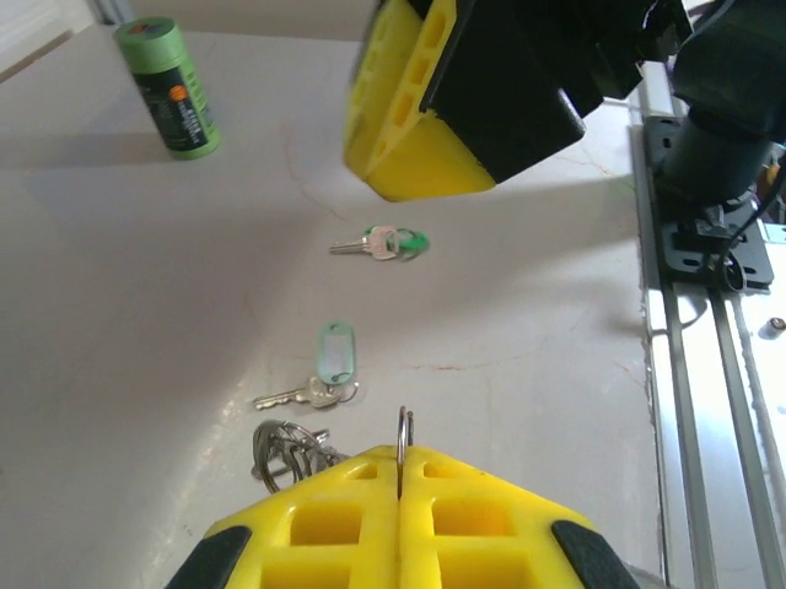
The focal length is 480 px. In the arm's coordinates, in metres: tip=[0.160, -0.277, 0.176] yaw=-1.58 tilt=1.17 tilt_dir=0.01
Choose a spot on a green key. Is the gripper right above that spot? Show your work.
Green key: at (387, 243)
Where the gripper would land: below the picture
Error right in the picture ≈ -0.015 m
Error up in the picture ≈ 0.229 m
Picture right, in the arm's axes = (cos(yaw), sin(yaw)) = (cos(-1.58), sin(-1.58)) = (-0.009, -1.000)
Picture up, in the arm's axes = (-sin(yaw), cos(yaw)) = (1.000, -0.009)
Move = error right · picture right + error up · picture up = -0.015 · (-0.009, -1.000) + 0.229 · (1.000, -0.009) = (0.229, 0.013) m
New position = tip + move = (0.160, -0.277) + (0.229, 0.013) = (0.389, -0.264) m
Length of the move = √(0.229² + 0.013²) = 0.229 m
Lined up (within 0.02 m)? 0.229 ≥ 0.02, so no
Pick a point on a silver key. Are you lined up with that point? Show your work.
Silver key: at (322, 394)
Where the gripper would land: below the picture
Error right in the picture ≈ -0.054 m
Error up in the picture ≈ 0.109 m
Picture right, in the arm's axes = (cos(yaw), sin(yaw)) = (cos(-1.58), sin(-1.58)) = (-0.009, -1.000)
Picture up, in the arm's axes = (-sin(yaw), cos(yaw)) = (1.000, -0.009)
Move = error right · picture right + error up · picture up = -0.054 · (-0.009, -1.000) + 0.109 · (1.000, -0.009) = (0.109, 0.053) m
New position = tip + move = (0.160, -0.277) + (0.109, 0.053) = (0.269, -0.224) m
Length of the move = √(0.109² + 0.053²) = 0.121 m
Lined up (within 0.02 m)? 0.121 ≥ 0.02, so no
